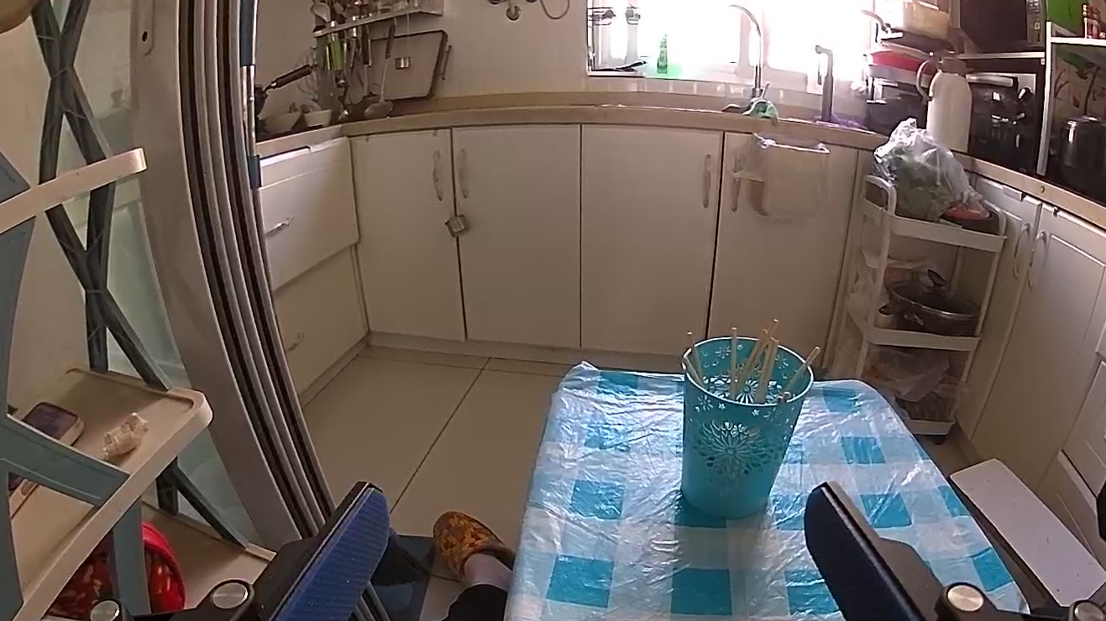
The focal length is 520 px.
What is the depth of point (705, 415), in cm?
46.6
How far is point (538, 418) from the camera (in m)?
1.39
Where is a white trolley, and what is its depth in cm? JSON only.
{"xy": [903, 337], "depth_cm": 111.5}
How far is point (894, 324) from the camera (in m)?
1.13
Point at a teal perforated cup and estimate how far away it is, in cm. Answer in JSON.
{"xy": [736, 434], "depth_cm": 45.4}
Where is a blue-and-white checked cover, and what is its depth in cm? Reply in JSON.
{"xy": [682, 602], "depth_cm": 42.0}
